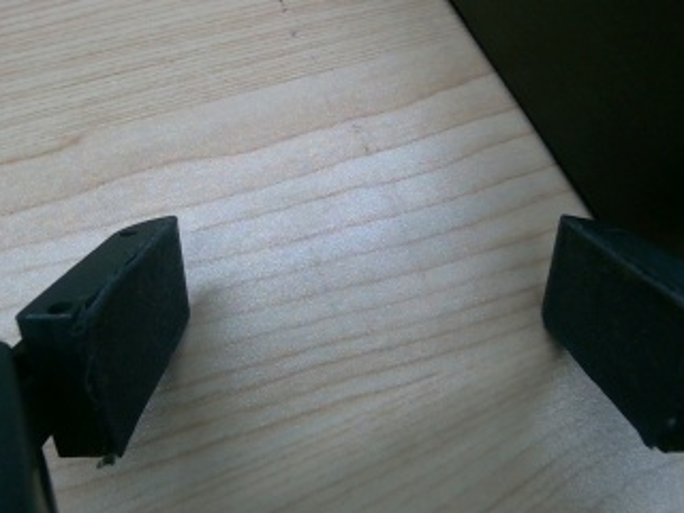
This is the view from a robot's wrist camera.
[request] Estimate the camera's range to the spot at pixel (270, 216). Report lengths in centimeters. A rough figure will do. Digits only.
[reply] 11
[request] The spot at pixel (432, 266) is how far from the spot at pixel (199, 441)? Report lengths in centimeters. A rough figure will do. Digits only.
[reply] 6
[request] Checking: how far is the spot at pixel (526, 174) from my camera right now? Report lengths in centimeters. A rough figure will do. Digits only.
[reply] 12
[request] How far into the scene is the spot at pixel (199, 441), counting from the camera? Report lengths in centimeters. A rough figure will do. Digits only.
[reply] 9
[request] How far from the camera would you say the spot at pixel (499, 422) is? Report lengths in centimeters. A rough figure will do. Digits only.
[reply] 9
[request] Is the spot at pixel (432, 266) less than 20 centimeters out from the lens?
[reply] yes
